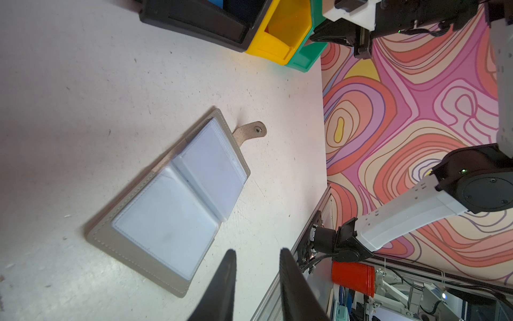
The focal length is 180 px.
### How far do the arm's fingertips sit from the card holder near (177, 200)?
106 mm

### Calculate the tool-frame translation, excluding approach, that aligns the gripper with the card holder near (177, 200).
74 mm to the left; 21 mm down

